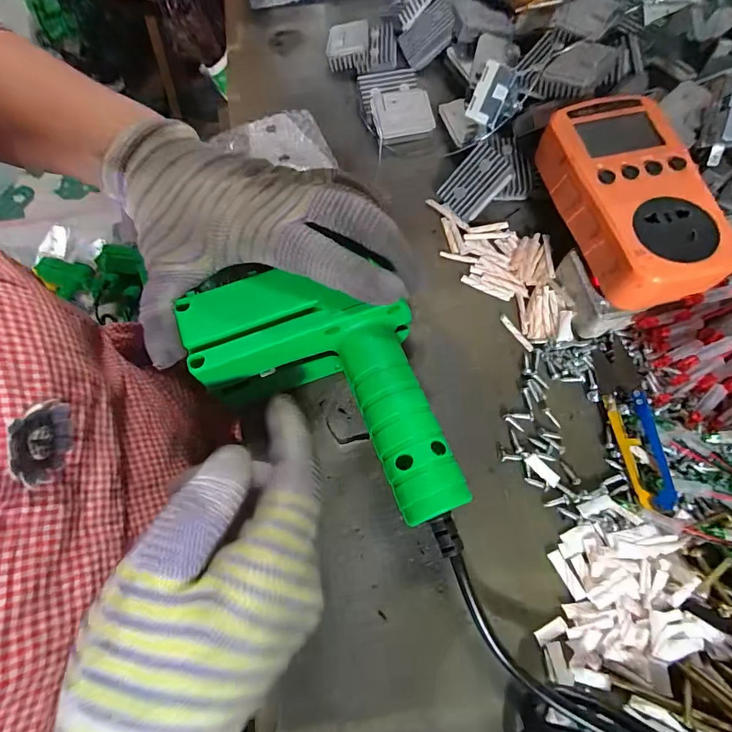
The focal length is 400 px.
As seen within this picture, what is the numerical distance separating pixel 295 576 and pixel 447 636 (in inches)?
4.52

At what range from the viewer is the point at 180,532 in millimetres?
138

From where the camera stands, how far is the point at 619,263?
0.693 ft

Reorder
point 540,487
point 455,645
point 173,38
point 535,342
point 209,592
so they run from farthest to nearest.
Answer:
point 173,38 → point 535,342 → point 540,487 → point 455,645 → point 209,592

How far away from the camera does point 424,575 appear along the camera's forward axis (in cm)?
21.6

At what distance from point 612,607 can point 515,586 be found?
0.049 m

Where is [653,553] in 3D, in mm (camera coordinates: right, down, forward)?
(154, 101, 207)

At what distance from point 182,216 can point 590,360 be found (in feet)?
0.821

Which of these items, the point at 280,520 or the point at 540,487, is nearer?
the point at 280,520

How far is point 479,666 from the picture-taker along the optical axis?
199 mm

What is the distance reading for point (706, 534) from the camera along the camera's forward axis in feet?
0.672

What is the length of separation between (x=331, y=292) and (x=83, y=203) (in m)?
1.429

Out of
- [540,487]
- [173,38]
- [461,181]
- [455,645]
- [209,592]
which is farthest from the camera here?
[173,38]

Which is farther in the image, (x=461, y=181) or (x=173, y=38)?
(x=173, y=38)

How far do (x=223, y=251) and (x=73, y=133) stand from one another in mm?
106

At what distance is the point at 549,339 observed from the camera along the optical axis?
254 millimetres

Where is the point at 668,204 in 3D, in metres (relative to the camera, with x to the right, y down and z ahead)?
(0.163, -0.086, 0.214)

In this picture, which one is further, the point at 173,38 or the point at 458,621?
the point at 173,38

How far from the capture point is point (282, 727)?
0.638 feet

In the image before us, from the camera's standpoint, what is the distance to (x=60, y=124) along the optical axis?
0.220m

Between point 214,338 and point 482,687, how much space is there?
22.1 centimetres

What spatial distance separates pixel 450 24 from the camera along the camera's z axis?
320 mm

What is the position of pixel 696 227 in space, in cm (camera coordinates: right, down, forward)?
(17.5, -7.3, 20.9)
